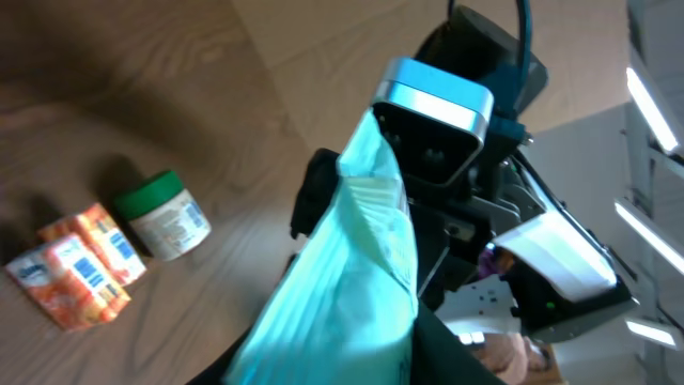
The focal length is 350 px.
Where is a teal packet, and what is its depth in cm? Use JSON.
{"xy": [328, 337], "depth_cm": 7.3}
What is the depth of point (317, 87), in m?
0.884
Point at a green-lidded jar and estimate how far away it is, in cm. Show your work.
Pixel: (160, 210)
Edges: (142, 184), (186, 251)
Size in the image = √((186 - 142)² + (251 - 184)²) = 80 px
True size ≈ 8.2 cm
Depth = focal length · true size / size in the image = 350 · 8.2 / 80 = 35.9 cm
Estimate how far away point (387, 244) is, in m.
0.089
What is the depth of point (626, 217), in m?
3.278
